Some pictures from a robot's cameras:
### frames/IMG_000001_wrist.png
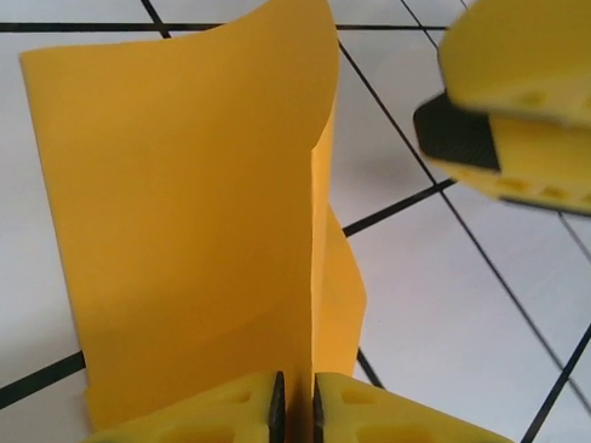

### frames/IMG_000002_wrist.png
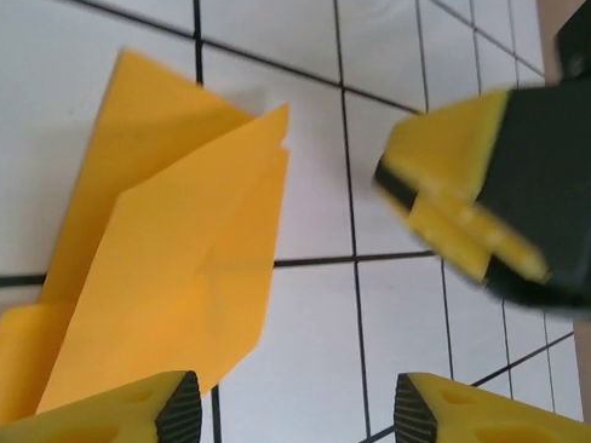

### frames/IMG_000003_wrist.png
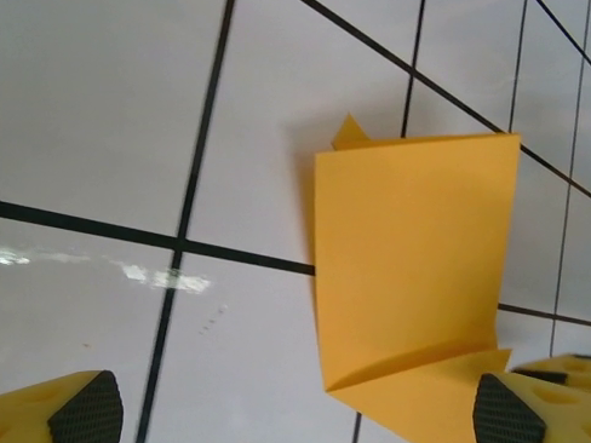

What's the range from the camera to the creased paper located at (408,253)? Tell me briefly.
I'd estimate 20.4 centimeters.
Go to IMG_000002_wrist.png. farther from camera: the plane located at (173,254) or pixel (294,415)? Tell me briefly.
Pixel (294,415), by depth.
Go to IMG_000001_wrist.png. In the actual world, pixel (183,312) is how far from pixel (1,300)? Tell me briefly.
Just about 4.2 centimeters.
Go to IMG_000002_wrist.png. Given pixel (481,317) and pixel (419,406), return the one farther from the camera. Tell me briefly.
It's pixel (481,317).
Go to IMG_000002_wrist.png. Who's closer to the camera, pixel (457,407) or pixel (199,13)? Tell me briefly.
Pixel (457,407) sits closer.
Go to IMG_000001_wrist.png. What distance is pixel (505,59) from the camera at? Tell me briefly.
Somewhere near 8.3 centimeters.
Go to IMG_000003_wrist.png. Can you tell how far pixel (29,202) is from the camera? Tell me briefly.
Somewhere near 12.2 centimeters.
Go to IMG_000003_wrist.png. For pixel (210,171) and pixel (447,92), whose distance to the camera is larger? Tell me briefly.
Pixel (447,92) is the more distant one.
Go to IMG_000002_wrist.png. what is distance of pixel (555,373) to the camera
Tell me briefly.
Approximately 48.3 centimeters.
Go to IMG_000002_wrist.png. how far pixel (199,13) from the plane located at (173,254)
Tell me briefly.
Just about 10.8 centimeters.
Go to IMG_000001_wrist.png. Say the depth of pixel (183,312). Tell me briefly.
Close to 12.7 centimeters.
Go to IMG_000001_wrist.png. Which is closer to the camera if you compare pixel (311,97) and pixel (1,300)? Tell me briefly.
pixel (1,300)
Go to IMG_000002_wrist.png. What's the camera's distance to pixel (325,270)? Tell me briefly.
Around 25.2 centimeters.
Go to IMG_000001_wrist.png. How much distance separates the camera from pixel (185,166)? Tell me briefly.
Maybe 14.9 centimeters.
